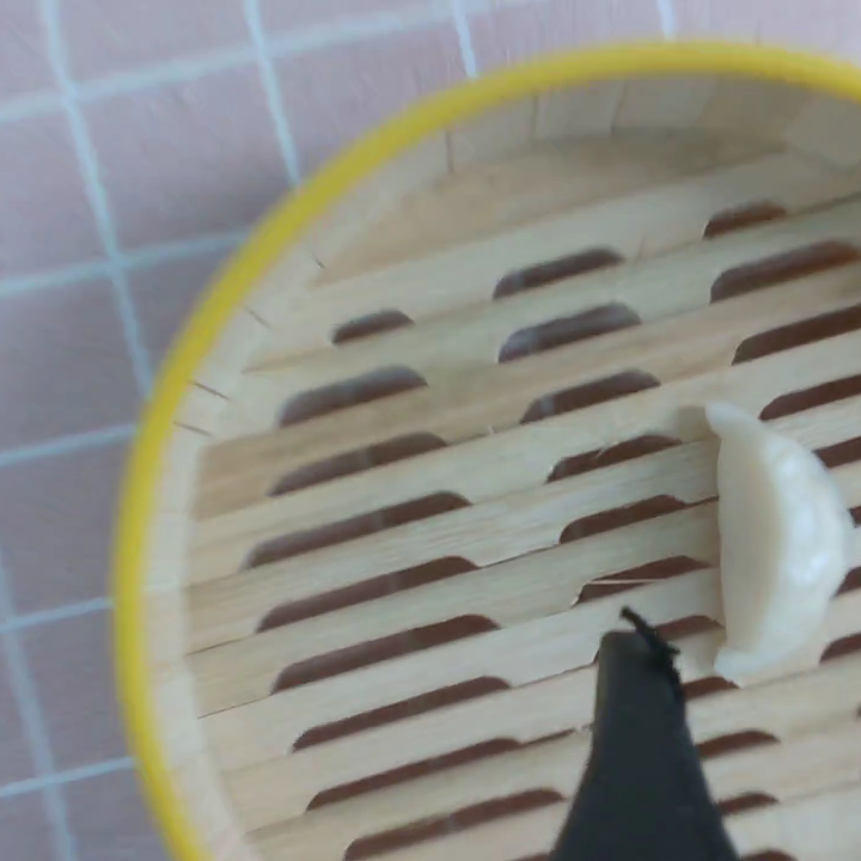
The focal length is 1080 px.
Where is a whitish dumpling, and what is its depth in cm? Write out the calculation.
Location: (786, 521)
Edge pixels: (777, 433), (785, 657)
Span in pixels = √((785 - 777)² + (657 - 433)²) = 224 px
True span ≈ 4.5 cm
Distance from the camera = focal length × true span / span in pixels = 1080 × 4.5 / 224 = 21.7 cm
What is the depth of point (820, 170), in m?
0.23
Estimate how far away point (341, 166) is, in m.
0.20
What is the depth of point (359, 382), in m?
0.24
